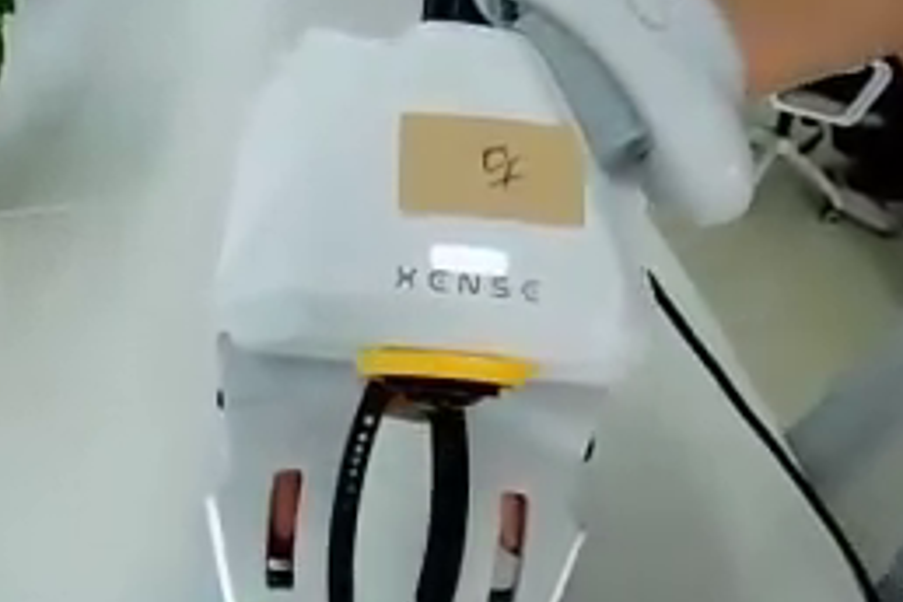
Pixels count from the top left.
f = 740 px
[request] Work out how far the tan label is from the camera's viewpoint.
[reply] About 10 cm.
